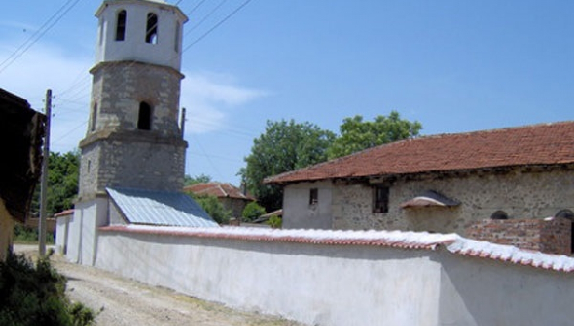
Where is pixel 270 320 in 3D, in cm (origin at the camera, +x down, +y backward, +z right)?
(310, -1338, -33)

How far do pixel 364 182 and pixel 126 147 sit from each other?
10.5m

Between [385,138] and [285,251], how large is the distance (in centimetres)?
3519

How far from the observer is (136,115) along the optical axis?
2786cm

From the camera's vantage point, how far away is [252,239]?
1495cm

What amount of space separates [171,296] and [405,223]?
25.4 feet

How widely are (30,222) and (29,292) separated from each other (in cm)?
4187

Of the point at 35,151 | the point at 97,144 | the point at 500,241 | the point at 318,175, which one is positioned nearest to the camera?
the point at 35,151

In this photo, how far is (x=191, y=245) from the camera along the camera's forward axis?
17938 mm

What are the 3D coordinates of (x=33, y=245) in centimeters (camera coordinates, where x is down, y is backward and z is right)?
(486, -4000, -1494)

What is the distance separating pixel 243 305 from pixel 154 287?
554 cm

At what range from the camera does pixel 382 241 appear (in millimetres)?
11469

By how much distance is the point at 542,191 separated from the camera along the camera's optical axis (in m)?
17.9

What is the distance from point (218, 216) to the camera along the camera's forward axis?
46.5 m

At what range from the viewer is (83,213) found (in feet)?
94.1

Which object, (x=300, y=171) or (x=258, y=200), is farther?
(x=258, y=200)

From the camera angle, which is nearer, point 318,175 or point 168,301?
point 168,301

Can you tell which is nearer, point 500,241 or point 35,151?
point 35,151

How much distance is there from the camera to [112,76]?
27.8 meters

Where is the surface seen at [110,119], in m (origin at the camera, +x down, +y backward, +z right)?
(-1.77, -27.62, -7.18)

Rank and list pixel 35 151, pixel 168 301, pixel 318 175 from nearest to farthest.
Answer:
pixel 35 151 → pixel 168 301 → pixel 318 175

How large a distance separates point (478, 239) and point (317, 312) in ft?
11.5

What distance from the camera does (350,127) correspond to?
48812 mm
